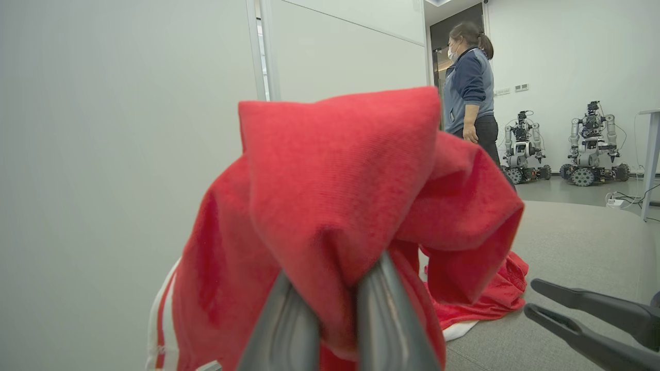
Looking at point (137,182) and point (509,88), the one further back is point (509,88).
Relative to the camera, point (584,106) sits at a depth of 2.8 metres.
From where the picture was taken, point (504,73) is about 3.5 metres away.
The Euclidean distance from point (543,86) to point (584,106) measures 0.5 metres.
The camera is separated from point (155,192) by 0.7 metres.
